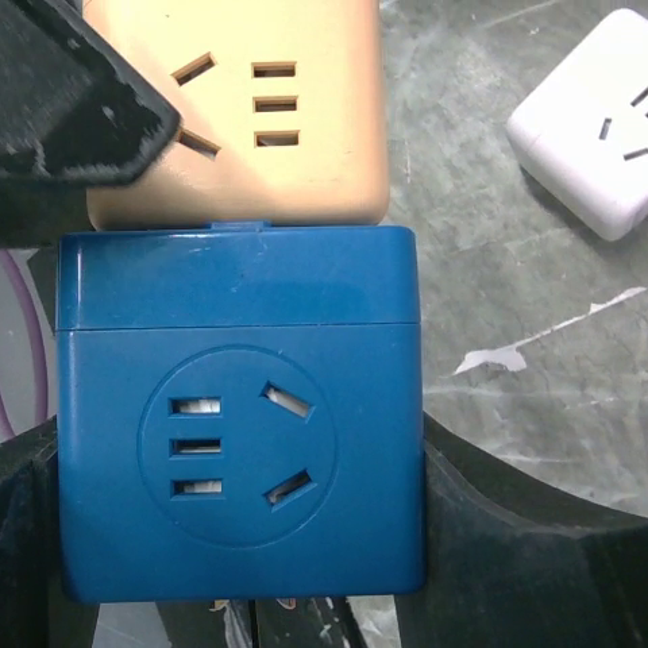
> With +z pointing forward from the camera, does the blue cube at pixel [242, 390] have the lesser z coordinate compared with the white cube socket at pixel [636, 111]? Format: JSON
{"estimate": "yes"}
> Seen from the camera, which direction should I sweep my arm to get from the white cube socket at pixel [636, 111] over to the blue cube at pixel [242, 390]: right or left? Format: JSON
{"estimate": "left"}
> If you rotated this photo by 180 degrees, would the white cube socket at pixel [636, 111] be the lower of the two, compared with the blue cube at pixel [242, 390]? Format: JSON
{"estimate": "yes"}
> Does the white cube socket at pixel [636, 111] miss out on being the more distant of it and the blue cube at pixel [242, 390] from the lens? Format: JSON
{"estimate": "no"}
